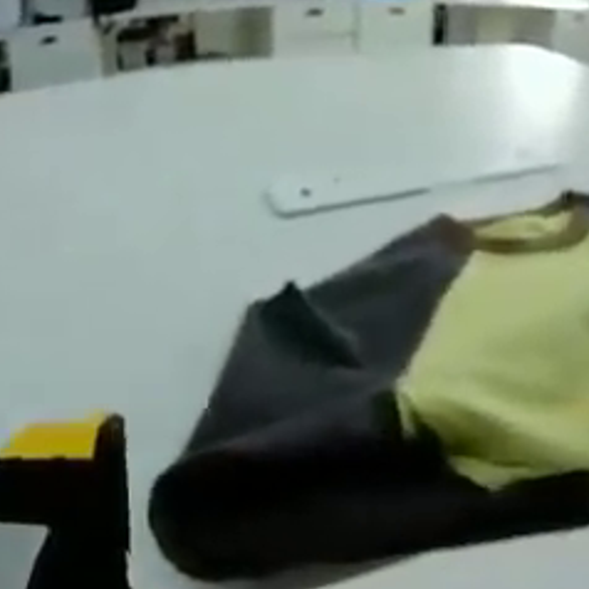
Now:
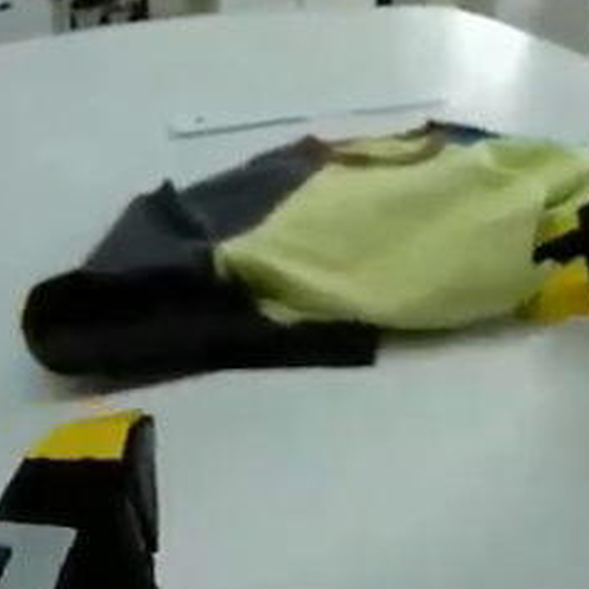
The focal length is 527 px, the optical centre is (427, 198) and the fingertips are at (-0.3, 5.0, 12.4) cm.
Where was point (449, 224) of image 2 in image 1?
out of view
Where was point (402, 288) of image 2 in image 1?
out of view
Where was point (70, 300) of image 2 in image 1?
[216, 488]
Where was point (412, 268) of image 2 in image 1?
out of view
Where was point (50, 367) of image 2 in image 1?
[195, 574]
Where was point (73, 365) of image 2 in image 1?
[226, 568]
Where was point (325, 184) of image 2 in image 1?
[480, 280]
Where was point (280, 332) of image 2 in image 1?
[493, 501]
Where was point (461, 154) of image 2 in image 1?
out of view
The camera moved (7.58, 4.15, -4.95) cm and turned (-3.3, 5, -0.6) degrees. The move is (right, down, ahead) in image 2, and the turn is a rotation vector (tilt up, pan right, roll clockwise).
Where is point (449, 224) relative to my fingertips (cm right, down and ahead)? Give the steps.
Same point in image 1: out of view, so can't triangulate
Estimated depth ≈ 27.8 cm
Right of the camera = (x − centre x) × depth / focal length = (449 − 427) × 27.8 / 527 = 1.2 cm
Down from the camera = (y − centre y) × depth / focal length = (224 − 198) × 27.8 / 527 = 1.4 cm
From the fingertips = (right, down, depth) − fingertips = (1.2, 1.4, 27.8) − (-0.3, 5.0, 12.4) = (1.5, -3.6, 15.4) cm
If I closed now, would that point be between the fingertips? no
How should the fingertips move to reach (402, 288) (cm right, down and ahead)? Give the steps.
Same point in image 1: out of view, so can't triangulate
Estimated depth ≈ 25.1 cm
Right of the camera = (x − centre x) × depth / focal length = (402 − 427) × 25.1 / 527 = -1.2 cm
Down from the camera = (y − centre y) × depth / focal length = (288 − 198) × 25.1 / 527 = 4.3 cm
From the fingertips = (right, down, depth) − fingertips = (-1.2, 4.3, 25.1) − (-0.3, 5.0, 12.4) = (-0.9, -0.7, 12.7) cm
If I closed now, would that point be between the fingertips? no
